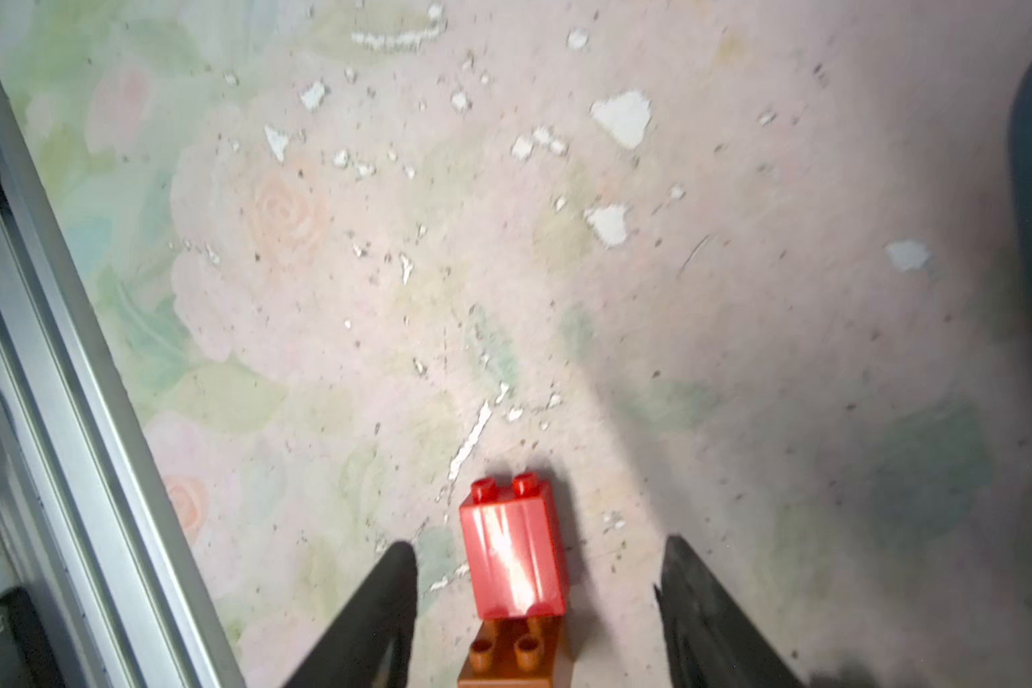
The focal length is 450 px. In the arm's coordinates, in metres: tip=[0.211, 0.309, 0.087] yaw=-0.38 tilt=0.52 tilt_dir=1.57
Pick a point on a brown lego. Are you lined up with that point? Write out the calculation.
Brown lego: pixel (517, 656)
Where the gripper would land: (567, 454)
Offset right in the picture ≈ -0.013 m
Offset up in the picture ≈ -0.055 m
Picture right, in the arm's axes = (cos(yaw), sin(yaw)) = (cos(-0.38), sin(-0.38)) = (0.929, -0.371)
Picture up, in the arm's axes = (-sin(yaw), cos(yaw)) = (0.371, 0.929)
Move = offset right · picture right + offset up · picture up = -0.013 · (0.929, -0.371) + (-0.055) · (0.371, 0.929) = (-0.032, -0.046) m
Target = tip + move = (0.211, 0.309) + (-0.032, -0.046) = (0.179, 0.263) m
Distance to move = √((-0.032)² + (-0.046)²) = 0.056 m
Lined up (within 0.02 m)? 0.056 ≥ 0.02, so no
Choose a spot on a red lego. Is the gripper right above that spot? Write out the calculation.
Red lego: pixel (508, 519)
Where the gripper would land: (567, 454)
Offset right in the picture ≈ -0.018 m
Offset up in the picture ≈ -0.018 m
Picture right, in the arm's axes = (cos(yaw), sin(yaw)) = (cos(-0.38), sin(-0.38)) = (0.929, -0.371)
Picture up, in the arm's axes = (-sin(yaw), cos(yaw)) = (0.371, 0.929)
Move = offset right · picture right + offset up · picture up = -0.018 · (0.929, -0.371) + (-0.018) · (0.371, 0.929) = (-0.023, -0.010) m
Target = tip + move = (0.211, 0.309) + (-0.023, -0.010) = (0.188, 0.299) m
Distance to move = √((-0.023)² + (-0.010)²) = 0.025 m
Lined up (within 0.02 m)? 0.025 ≥ 0.02, so no
